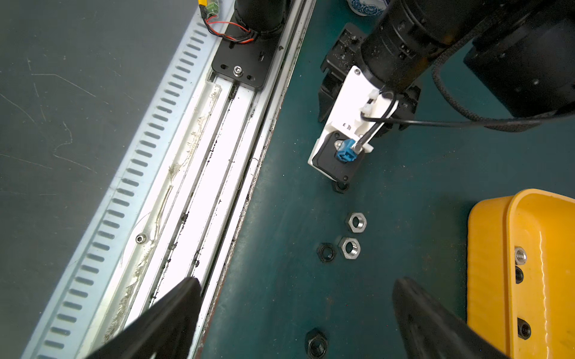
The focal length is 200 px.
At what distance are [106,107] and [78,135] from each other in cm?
4.2

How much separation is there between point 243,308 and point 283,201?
0.409 feet

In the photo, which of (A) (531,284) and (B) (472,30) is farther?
(A) (531,284)

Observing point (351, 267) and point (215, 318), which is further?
point (351, 267)

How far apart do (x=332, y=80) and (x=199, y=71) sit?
7.04 inches

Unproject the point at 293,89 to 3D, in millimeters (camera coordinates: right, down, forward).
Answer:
(1, -119, 295)

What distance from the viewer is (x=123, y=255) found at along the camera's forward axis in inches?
8.46

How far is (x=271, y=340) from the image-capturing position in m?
0.23

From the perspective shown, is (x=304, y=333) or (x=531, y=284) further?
(x=531, y=284)

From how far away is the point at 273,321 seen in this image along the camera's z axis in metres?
0.23

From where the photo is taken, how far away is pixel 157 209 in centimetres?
23.0

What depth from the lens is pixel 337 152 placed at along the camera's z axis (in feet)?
0.60

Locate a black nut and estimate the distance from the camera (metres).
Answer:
(325, 252), 0.261 metres

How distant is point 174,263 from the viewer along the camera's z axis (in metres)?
0.22

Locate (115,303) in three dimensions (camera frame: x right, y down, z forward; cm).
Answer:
(-18.1, 12.2, 20.6)

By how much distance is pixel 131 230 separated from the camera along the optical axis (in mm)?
221

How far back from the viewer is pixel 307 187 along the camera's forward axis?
0.894 ft

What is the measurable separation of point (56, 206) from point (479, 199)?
1.853 ft
